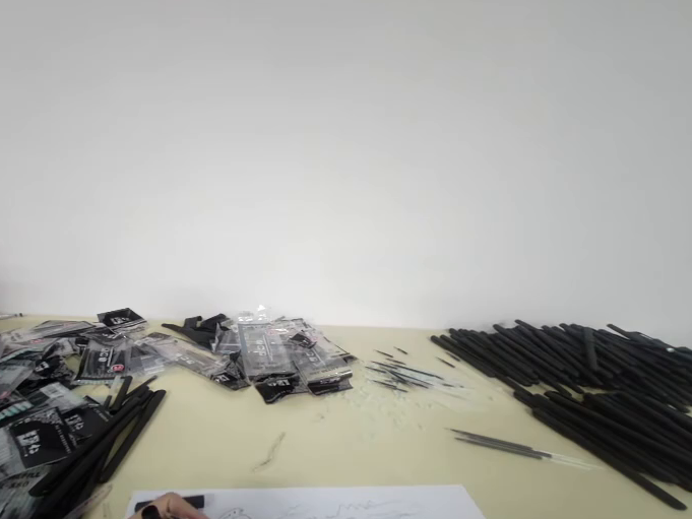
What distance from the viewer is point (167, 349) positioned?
0.42m

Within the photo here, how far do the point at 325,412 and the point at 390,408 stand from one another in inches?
3.36

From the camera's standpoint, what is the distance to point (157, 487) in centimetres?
21.6

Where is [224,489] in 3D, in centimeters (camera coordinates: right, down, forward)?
(-10.2, 26.8, 22.9)

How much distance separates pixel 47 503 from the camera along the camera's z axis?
0.17m

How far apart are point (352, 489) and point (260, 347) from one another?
0.24 m

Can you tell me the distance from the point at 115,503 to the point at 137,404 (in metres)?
0.13

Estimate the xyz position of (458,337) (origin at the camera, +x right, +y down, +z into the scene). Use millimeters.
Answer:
(198, 196, 642)

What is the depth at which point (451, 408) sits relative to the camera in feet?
1.40

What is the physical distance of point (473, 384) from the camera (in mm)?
496

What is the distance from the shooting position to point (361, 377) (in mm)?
458

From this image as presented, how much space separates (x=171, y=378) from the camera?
36.3 centimetres

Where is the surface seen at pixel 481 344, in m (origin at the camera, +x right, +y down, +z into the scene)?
(0.225, 0.201, 0.614)

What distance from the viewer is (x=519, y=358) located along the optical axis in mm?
574

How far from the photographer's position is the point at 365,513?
0.25 m
